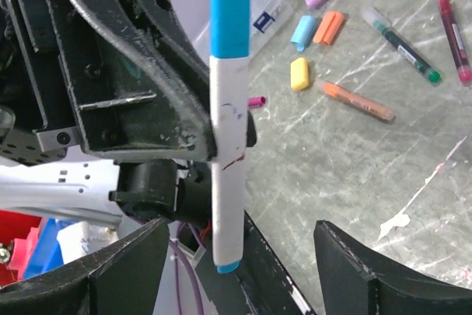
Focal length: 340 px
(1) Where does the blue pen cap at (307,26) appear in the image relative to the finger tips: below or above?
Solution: above
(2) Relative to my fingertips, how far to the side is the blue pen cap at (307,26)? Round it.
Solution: 8cm right
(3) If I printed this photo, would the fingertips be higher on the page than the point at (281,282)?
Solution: yes
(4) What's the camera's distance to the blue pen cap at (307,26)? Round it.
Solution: 45cm
